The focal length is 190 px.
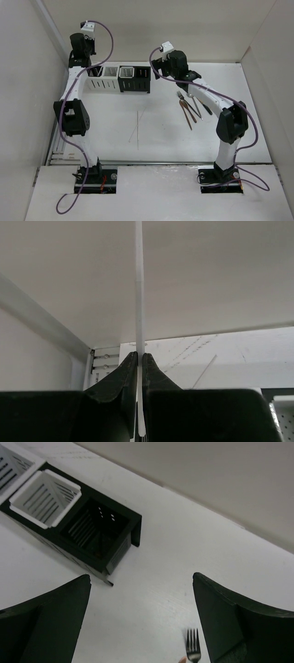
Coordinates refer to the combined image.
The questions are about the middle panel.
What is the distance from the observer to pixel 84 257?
0.857ft

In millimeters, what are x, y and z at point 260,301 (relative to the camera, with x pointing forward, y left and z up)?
(356, -212, 57)

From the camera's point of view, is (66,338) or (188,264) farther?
(66,338)

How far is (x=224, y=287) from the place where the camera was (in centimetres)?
32.0

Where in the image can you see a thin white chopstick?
[140, 289]

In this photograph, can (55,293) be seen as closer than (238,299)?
Yes

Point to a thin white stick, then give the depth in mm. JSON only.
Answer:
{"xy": [204, 371], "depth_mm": 422}

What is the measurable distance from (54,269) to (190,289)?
0.214 m

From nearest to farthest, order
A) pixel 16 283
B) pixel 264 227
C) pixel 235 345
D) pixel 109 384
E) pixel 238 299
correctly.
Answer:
pixel 109 384 < pixel 264 227 < pixel 16 283 < pixel 238 299 < pixel 235 345

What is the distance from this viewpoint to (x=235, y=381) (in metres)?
0.398

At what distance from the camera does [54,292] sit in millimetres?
325

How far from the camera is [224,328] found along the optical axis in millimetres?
448

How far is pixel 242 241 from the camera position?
24.4 centimetres

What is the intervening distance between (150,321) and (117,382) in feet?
1.094

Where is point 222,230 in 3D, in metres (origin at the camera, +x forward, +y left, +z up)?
(0.229, -0.090, 0.120)

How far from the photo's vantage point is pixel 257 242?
245 mm

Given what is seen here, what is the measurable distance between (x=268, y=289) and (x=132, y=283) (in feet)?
0.764

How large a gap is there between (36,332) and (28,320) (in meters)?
0.037

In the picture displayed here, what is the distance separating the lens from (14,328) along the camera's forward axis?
39.2 cm

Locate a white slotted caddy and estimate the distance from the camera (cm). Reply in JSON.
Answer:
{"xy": [288, 412], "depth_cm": 32.8}
